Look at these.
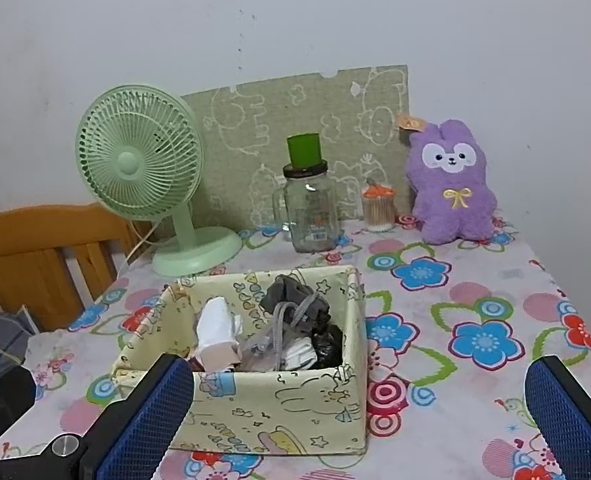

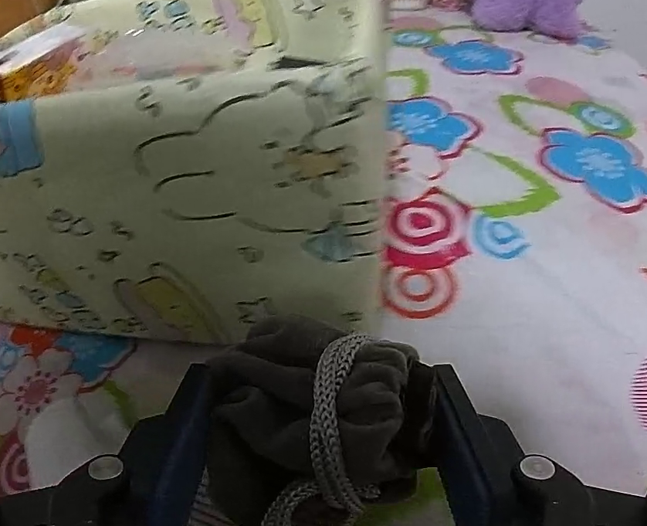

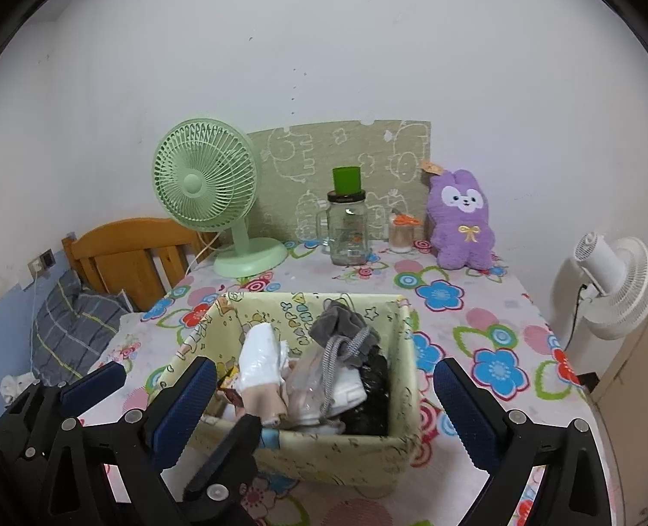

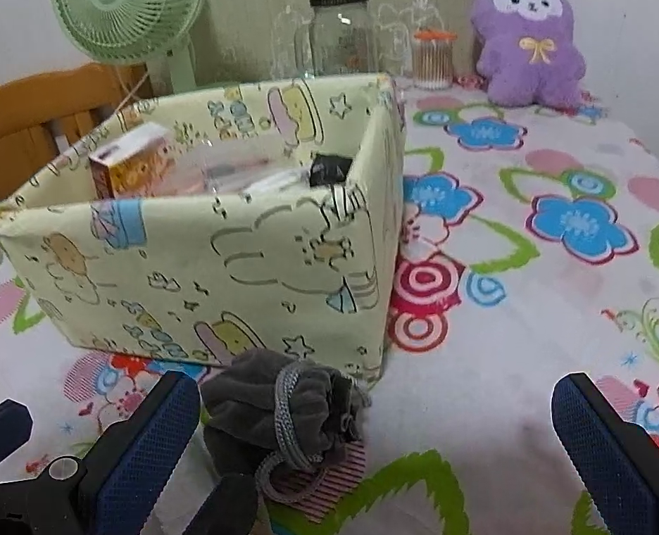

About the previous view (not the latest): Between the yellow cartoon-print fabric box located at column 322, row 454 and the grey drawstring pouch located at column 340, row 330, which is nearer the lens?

the yellow cartoon-print fabric box

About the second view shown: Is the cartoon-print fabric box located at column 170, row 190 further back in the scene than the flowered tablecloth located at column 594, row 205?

no

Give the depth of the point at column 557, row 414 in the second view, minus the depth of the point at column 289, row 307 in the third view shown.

-131 mm

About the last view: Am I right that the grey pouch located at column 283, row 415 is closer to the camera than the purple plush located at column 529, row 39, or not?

yes

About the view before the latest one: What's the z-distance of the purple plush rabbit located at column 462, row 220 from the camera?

450 mm

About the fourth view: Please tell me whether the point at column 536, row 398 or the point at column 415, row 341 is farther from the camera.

the point at column 415, row 341

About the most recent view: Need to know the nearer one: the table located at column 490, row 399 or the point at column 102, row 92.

the table located at column 490, row 399

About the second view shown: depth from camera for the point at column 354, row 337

108 mm

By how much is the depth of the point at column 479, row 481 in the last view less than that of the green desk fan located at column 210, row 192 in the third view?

259 mm

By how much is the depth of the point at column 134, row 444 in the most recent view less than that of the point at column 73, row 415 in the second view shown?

55 mm

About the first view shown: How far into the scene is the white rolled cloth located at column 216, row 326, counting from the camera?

326 mm

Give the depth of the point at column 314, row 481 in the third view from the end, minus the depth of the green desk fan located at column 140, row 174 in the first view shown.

-464 mm

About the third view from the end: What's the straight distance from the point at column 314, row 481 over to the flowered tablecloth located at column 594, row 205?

189 mm

